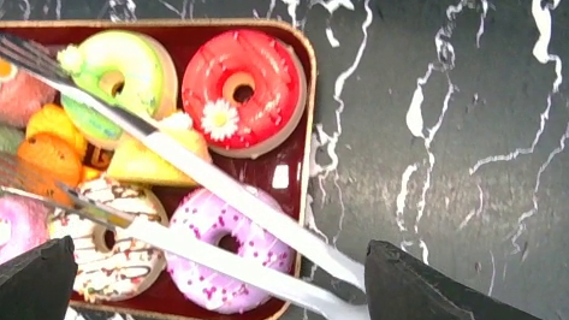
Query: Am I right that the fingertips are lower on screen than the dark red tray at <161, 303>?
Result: no
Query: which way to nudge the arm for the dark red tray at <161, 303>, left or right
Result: left
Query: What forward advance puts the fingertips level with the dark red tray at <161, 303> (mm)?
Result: 60
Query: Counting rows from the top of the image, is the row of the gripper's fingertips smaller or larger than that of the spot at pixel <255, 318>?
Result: smaller
